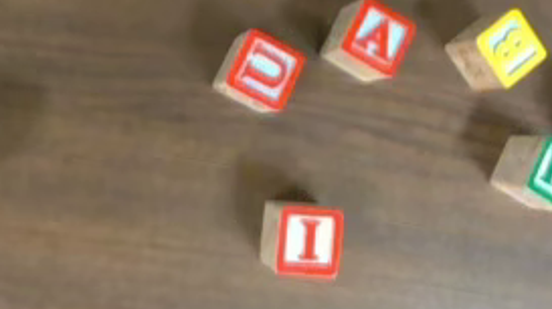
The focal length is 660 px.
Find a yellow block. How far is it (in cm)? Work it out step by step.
Pixel: (510, 47)
Edges: (496, 24), (528, 73)
Span in the image = sqrt((528 - 496)^2 + (73 - 24)^2) = 59 px
True span: about 3.0 cm
Distance = focal length * true span / span in the image = 660 * 3.0 / 59 = 33.6 cm
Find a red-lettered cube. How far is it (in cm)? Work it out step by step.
Pixel: (259, 71)
Edges: (227, 55), (292, 88)
Span in the image = sqrt((292 - 227)^2 + (88 - 55)^2) = 73 px
True span: about 3.4 cm
Distance = focal length * true span / span in the image = 660 * 3.4 / 73 = 30.7 cm
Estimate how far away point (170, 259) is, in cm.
31.9
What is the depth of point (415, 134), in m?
0.35
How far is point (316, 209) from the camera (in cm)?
30.5
